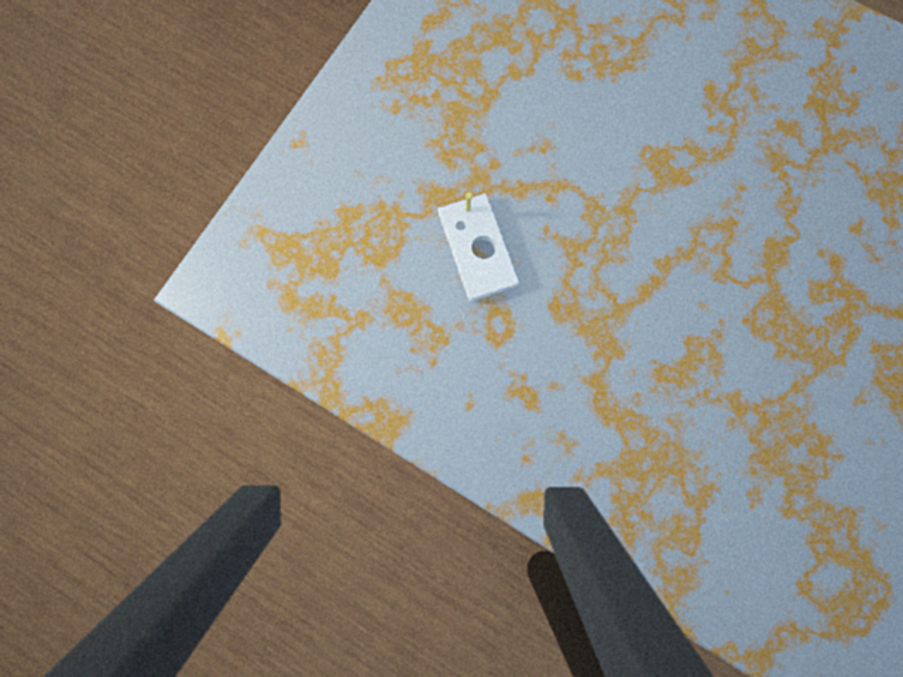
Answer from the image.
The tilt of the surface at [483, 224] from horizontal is 0°.
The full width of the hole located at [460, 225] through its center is 0.9 cm.
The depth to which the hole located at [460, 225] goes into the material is 0.7 cm.
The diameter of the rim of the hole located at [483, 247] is 2.1 cm.
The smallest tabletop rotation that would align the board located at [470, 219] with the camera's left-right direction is 71°.
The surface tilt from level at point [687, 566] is 0°.
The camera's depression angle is 81°.
